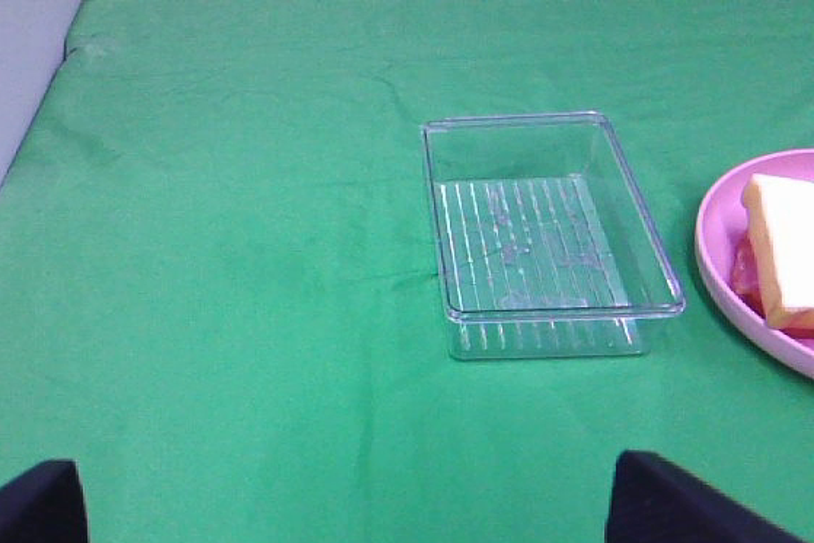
Operator: How far must the jaws travel forward to reach the level of the sandwich @ (784,252)?
Robot: 12.1 in
Operator: Say whether the sandwich @ (784,252) is left of the gripper. Answer yes or no.
Robot: No
